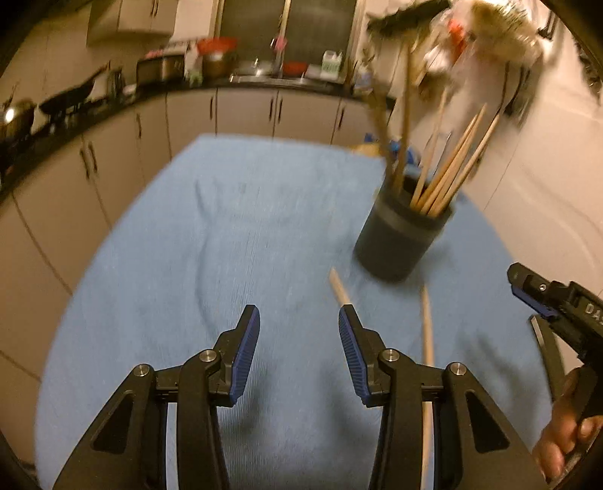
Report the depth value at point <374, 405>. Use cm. 6.4 centimetres
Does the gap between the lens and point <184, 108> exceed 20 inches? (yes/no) yes
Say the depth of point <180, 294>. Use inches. 7.6 inches
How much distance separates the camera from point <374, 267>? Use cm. 24.8 centimetres
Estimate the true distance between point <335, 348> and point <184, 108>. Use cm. 154.3 centimetres
